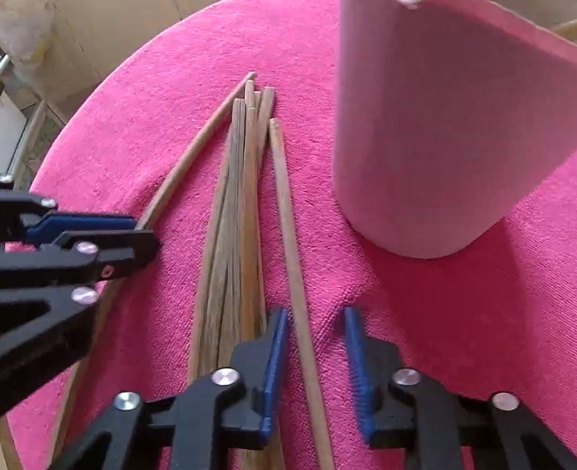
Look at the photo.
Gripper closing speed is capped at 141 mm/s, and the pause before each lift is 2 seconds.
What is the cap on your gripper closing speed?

141 mm/s

How far is the pink cup near (429, 119) from me, looking through this camera?

62 millimetres

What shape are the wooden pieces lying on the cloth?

Long, thin sticks

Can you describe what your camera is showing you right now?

Black gripper fingers are positioned over several thin wooden sticks on a bright pink cloth, with a pink container beside them and another dark mechanical part at the left.

Can you tell how far the surface at (214, 274) is from the camera?

129 millimetres

What's the depth of the surface at (128, 237) in this frame?

123 millimetres

